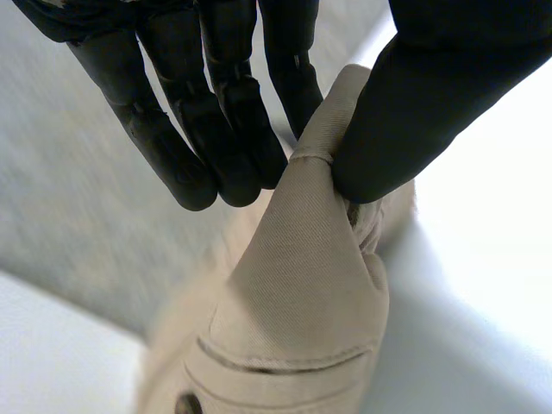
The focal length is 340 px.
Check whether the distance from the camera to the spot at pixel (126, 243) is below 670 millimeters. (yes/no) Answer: Yes
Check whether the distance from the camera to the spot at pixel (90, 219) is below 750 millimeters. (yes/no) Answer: Yes
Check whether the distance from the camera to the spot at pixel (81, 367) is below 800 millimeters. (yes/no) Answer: Yes
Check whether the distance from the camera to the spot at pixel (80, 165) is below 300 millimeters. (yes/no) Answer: No
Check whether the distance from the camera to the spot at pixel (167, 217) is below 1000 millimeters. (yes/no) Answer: Yes
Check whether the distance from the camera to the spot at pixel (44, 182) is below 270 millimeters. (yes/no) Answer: No
